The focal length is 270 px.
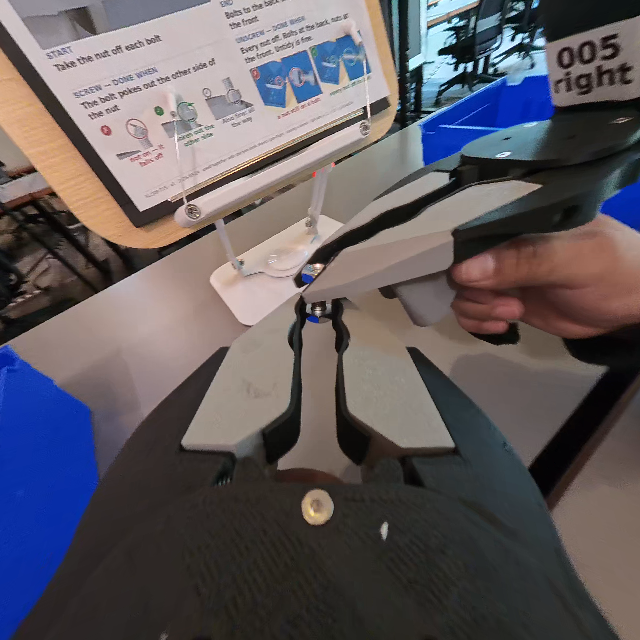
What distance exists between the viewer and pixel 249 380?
8.1 centimetres

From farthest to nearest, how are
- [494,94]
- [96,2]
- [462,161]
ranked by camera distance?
[494,94] > [96,2] > [462,161]

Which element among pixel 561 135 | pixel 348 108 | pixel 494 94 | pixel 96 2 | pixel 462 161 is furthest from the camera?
pixel 494 94

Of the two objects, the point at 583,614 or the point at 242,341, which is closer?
the point at 583,614

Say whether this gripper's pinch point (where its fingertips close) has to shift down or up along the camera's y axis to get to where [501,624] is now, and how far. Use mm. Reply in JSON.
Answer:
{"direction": "down", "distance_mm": 58}

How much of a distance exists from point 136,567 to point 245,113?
299 millimetres

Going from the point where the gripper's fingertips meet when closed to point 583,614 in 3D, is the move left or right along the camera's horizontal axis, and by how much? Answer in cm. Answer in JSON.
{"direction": "right", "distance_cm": 4.1}

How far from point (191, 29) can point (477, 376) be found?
0.366m

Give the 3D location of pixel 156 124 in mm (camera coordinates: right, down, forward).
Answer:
(-131, -156, 215)

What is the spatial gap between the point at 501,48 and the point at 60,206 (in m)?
5.666

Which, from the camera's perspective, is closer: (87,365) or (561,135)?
(561,135)

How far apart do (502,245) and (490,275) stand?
0.045ft

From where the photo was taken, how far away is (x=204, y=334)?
13.71 inches

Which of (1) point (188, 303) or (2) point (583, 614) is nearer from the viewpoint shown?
(2) point (583, 614)

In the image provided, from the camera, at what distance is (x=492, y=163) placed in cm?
13.0

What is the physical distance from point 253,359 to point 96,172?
9.01 inches

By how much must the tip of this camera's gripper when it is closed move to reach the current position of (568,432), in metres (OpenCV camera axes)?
(0.180, 0.096, 0.042)

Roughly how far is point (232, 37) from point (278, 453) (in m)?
0.315

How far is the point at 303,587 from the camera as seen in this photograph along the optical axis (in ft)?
0.134

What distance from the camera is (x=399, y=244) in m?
0.108

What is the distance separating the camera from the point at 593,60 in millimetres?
113

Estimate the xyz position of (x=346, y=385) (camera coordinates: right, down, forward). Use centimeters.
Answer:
(0.8, 1.9, 7.9)

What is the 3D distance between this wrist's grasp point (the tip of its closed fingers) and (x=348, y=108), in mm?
237

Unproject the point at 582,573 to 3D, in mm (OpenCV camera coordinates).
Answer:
(147, 142, 150)

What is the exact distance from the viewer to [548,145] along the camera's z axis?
0.118m

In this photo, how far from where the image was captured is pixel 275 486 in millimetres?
53

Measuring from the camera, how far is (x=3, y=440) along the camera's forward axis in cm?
17.8
